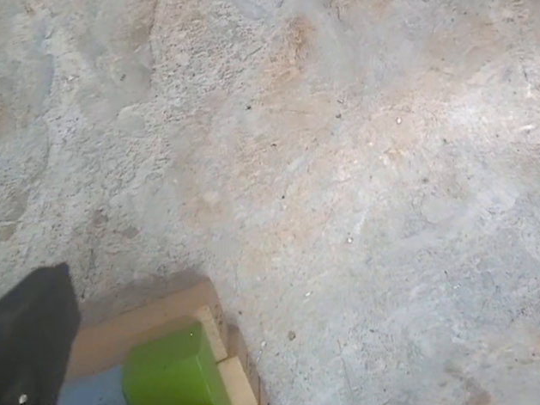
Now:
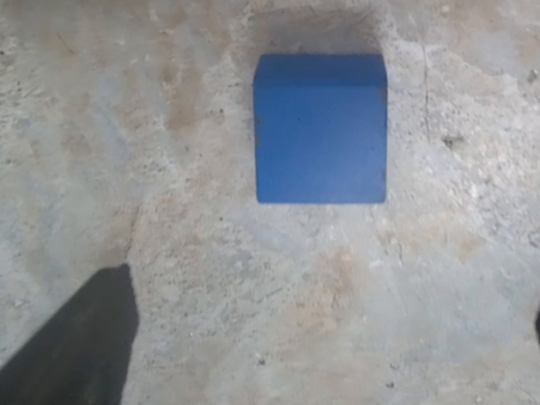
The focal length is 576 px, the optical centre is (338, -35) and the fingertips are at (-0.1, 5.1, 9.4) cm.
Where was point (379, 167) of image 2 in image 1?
out of view
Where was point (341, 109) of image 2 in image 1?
out of view
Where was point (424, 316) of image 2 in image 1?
[357, 59]
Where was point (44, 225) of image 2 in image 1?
[90, 13]
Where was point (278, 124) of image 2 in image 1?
out of view
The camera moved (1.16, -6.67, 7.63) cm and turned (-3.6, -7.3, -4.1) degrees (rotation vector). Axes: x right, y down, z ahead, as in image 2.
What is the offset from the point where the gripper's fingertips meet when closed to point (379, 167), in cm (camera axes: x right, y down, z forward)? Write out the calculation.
In image 1: out of view, so can't triangulate
Depth by eye ~ 13.1 cm
Right of the camera ~ 1.0 cm
Down from the camera ~ 4.3 cm
From the fingertips = (right, down, depth) - fingertips = (1.0, 4.3, 13.1) - (-0.1, 5.1, 9.4) = (1.1, -0.8, 3.7) cm
Is that point where the fingertips would close? no
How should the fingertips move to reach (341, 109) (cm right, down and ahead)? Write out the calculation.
In image 1: out of view, so can't triangulate
Depth by eye ~ 12.7 cm
Right of the camera ~ 0.1 cm
Down from the camera ~ 3.0 cm
From the fingertips = (right, down, depth) - fingertips = (0.1, 3.0, 12.7) - (-0.1, 5.1, 9.4) = (0.2, -2.1, 3.3) cm
Is that point where the fingertips would close? no
